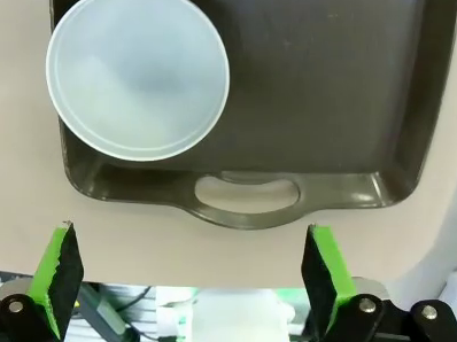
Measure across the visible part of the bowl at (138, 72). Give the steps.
Real size ≈ 11.5 cm
Opposite edges: (46, 72), (229, 72)
Apparent size = 229 - 46 = 183 px
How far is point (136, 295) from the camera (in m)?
0.610
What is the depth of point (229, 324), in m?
0.553
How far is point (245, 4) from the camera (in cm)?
28.3
